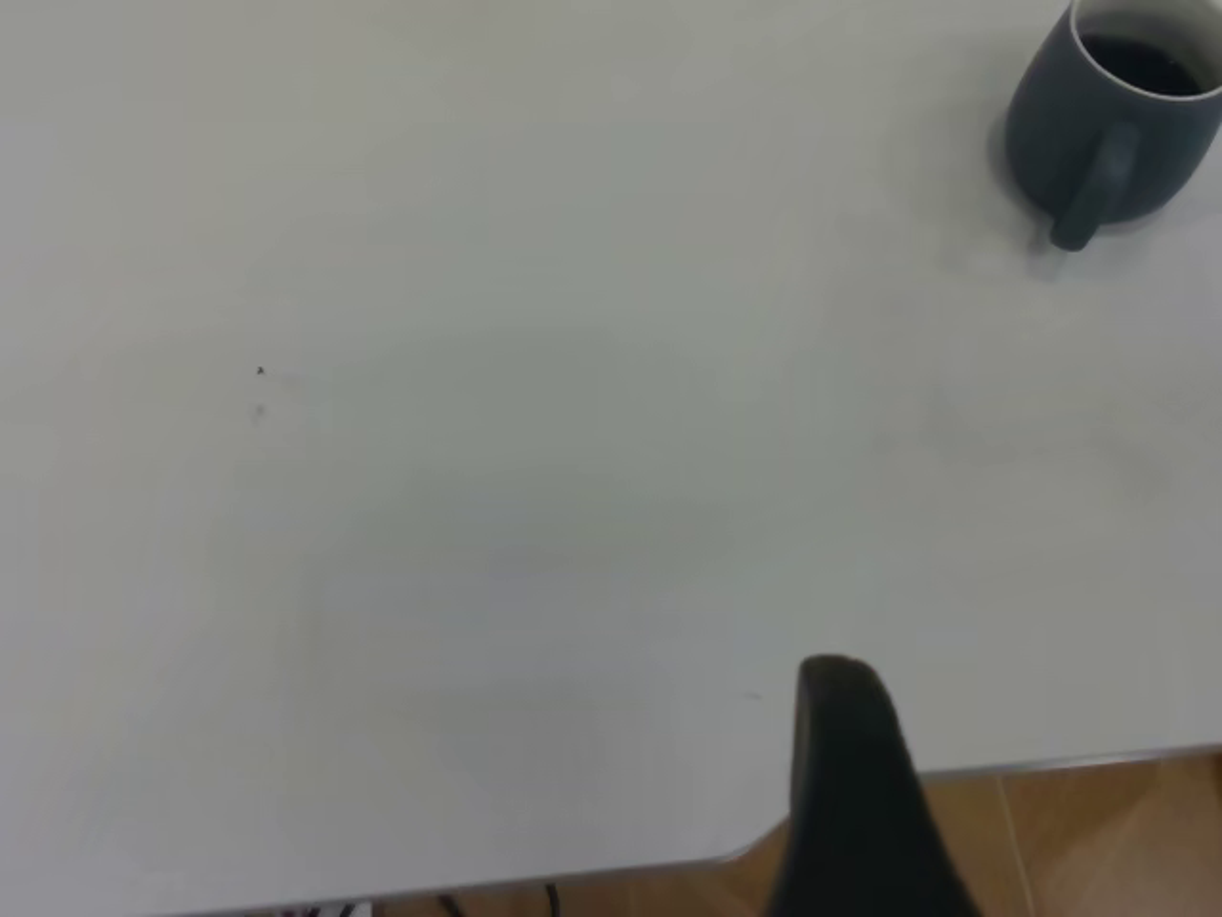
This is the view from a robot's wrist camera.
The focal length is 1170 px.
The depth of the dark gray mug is 517 millimetres.
